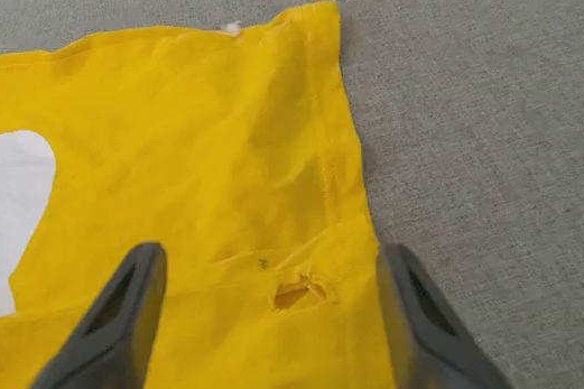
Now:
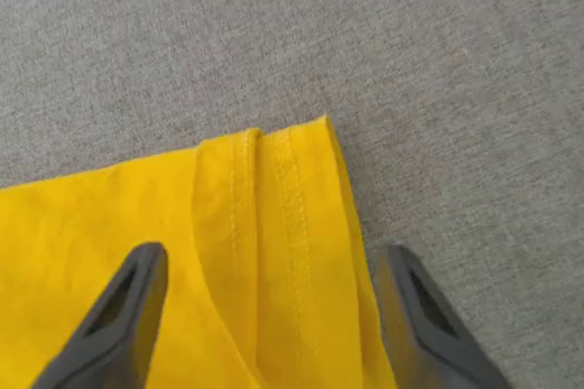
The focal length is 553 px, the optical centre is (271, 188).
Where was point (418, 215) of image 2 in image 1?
hidden
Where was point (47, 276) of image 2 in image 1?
hidden
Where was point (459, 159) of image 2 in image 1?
[467, 295]
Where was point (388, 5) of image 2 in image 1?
[407, 163]
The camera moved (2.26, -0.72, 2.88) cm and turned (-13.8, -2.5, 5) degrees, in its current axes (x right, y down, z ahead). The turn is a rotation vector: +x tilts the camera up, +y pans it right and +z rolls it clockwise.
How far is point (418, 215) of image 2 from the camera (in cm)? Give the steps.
Same point in image 1: hidden, so can't triangulate
Estimated depth ≈ 16.1 cm
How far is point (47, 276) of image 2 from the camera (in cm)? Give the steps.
Same point in image 1: hidden, so can't triangulate
Estimated depth ≈ 16.8 cm
